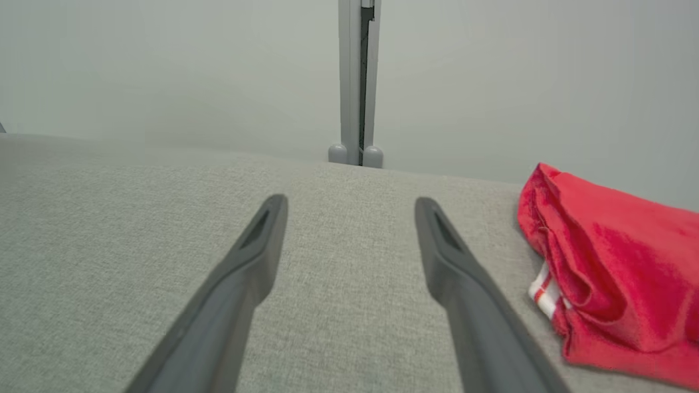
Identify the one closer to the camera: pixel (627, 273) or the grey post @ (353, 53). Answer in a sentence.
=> Weighing pixel (627, 273) against the grey post @ (353, 53) for camera distance, the nearer is pixel (627, 273).
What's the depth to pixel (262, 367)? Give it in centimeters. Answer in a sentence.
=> From where the picture was taken, pixel (262, 367) is about 16.5 centimeters away.
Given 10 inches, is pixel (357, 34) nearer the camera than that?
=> No.
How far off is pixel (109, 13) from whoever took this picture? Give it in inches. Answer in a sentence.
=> In this image, the depth of pixel (109, 13) is roughly 22.8 inches.
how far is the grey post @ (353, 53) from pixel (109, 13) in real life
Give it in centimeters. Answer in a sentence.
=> In the real scene, pixel (109, 13) and the grey post @ (353, 53) are separated by 46.1 centimeters, point to point.
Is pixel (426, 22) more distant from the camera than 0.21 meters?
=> Yes.
